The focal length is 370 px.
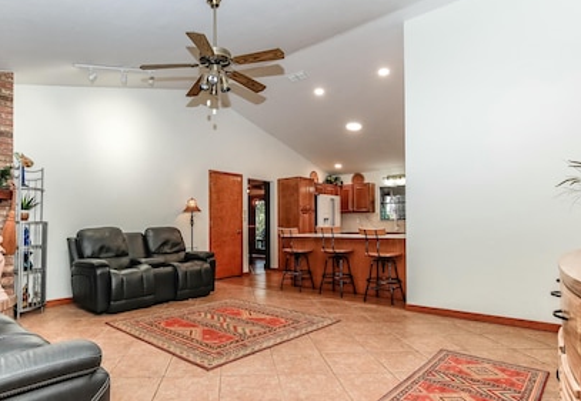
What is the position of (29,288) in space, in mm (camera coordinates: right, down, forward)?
(-3321, 1124, 4242)

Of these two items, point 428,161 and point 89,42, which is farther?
point 428,161

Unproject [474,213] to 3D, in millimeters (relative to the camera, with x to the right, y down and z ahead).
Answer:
(1875, 148, 4159)

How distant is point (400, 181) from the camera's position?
867cm

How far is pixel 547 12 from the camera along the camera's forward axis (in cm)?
388

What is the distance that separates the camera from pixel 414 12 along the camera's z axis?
14.4 ft

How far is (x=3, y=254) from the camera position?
12.6 ft

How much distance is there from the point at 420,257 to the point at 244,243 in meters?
3.97

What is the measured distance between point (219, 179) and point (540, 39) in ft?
16.2

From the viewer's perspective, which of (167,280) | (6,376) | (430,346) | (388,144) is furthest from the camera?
(388,144)

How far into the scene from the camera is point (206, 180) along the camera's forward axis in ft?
22.1

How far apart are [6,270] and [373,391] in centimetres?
428

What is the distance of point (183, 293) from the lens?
4.90m

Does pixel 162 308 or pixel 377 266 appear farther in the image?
pixel 377 266

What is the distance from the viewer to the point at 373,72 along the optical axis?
561 centimetres

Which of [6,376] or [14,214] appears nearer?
[6,376]

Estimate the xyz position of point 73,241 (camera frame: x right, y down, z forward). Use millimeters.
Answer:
(-2925, 559, 4591)

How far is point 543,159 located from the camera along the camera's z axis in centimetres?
388

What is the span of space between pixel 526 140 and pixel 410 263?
5.50 ft

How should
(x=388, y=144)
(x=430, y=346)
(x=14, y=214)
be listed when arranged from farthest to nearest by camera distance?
(x=388, y=144) > (x=14, y=214) > (x=430, y=346)

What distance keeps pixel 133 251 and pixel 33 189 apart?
155 cm

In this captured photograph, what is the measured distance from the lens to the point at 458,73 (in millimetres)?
4312

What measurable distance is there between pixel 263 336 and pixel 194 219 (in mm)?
3564
